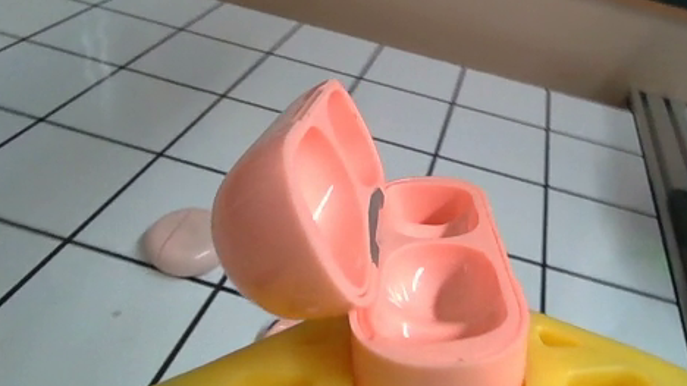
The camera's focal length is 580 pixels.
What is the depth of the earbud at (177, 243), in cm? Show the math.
Real span ≈ 4.2 cm
Endpoints: (172, 212), (183, 277)
Span in the image = √((183 - 172)² + (277 - 212)²) = 66 px
Distance = focal length × real span / span in the image = 580 × 4.2 / 66 = 36.9 cm
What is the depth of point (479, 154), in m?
0.529
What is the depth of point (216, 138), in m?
0.472
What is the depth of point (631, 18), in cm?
67.9
